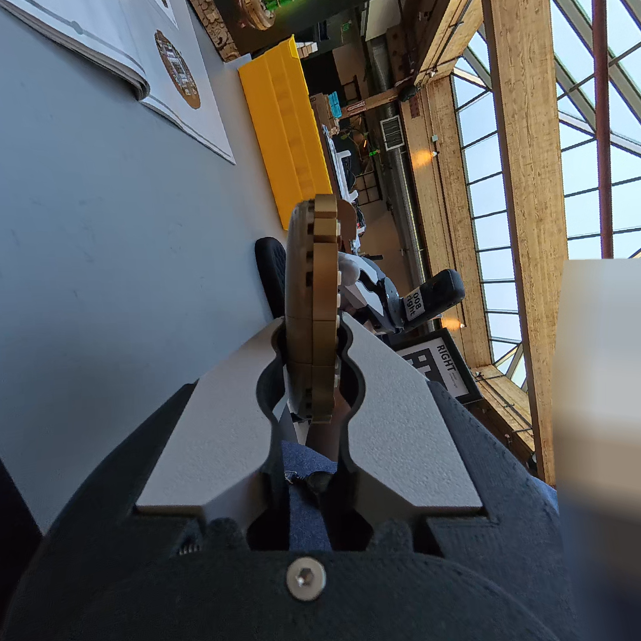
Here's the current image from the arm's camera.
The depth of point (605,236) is 425.4 cm.
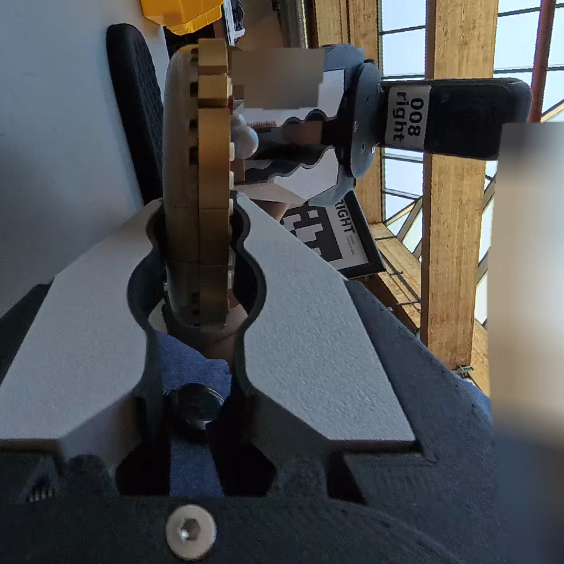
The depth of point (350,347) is 8.4 cm.
